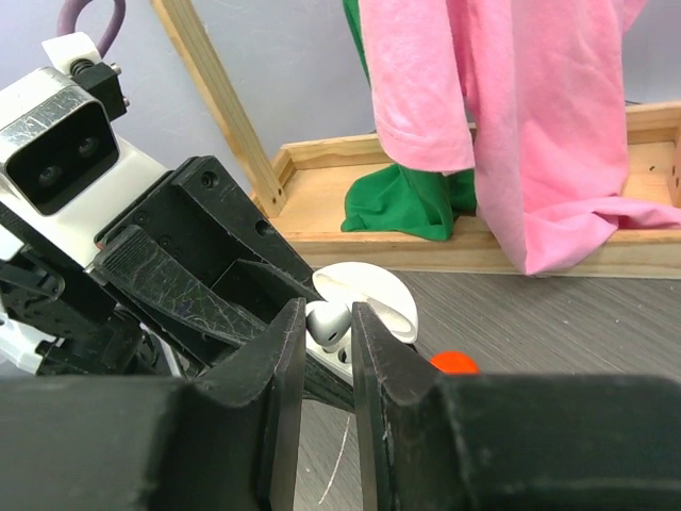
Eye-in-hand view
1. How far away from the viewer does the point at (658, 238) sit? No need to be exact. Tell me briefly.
The depth is 14 inches.
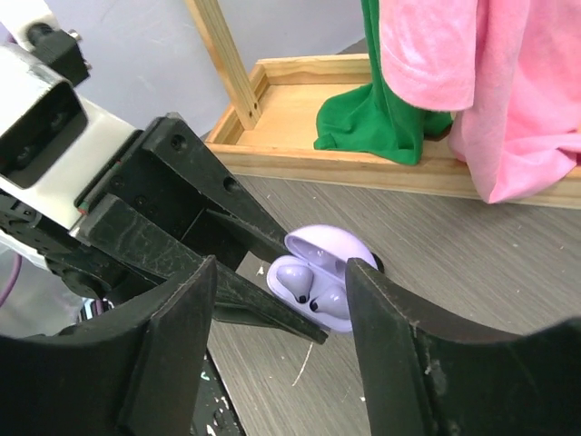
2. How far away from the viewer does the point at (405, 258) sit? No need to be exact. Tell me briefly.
The depth is 16 inches.
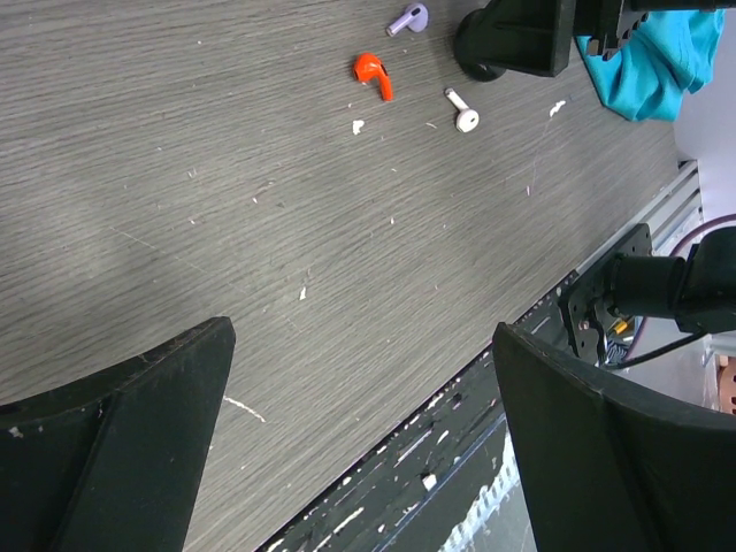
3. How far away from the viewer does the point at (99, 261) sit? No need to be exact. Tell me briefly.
The depth is 8 inches.
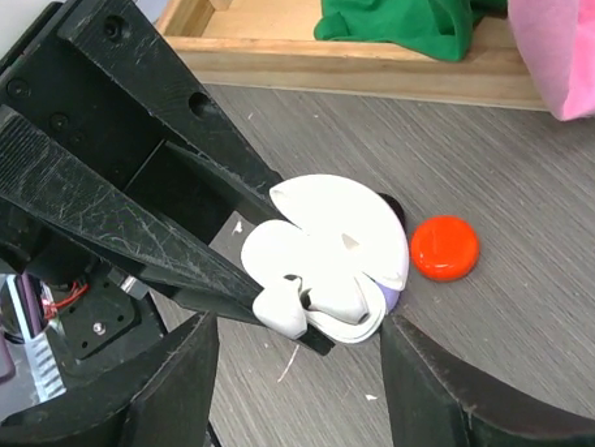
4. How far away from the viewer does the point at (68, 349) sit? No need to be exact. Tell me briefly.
The depth is 18 inches.
